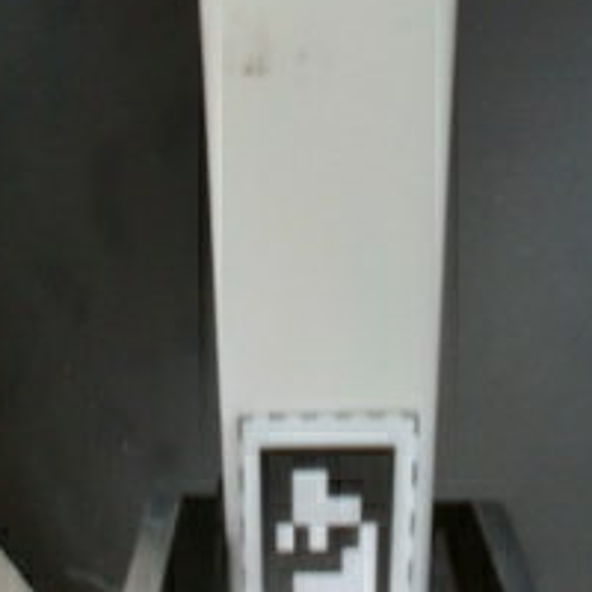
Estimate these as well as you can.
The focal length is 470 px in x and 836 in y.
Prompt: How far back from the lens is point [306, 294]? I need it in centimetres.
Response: 10.1 centimetres.

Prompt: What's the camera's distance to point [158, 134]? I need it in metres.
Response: 0.155 metres.

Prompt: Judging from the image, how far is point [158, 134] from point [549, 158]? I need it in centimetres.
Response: 12.6 centimetres.

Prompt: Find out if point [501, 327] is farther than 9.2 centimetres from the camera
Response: Yes.

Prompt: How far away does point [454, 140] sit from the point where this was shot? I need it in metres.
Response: 0.149 metres.

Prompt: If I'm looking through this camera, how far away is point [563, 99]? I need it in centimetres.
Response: 14.4 centimetres.

